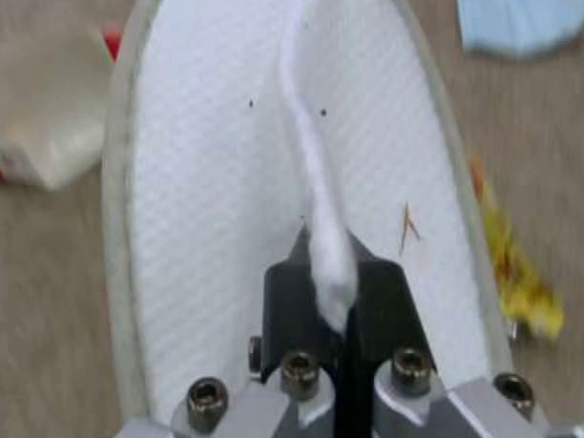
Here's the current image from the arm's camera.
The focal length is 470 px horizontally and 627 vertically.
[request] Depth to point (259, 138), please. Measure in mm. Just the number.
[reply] 135
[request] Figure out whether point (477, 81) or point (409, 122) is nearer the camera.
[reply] point (409, 122)
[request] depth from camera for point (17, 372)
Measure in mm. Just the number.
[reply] 255
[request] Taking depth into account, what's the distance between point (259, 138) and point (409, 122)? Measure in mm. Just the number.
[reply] 53
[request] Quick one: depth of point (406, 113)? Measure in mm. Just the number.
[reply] 155
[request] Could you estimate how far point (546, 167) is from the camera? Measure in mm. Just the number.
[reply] 357
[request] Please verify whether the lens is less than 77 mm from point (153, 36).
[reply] No.
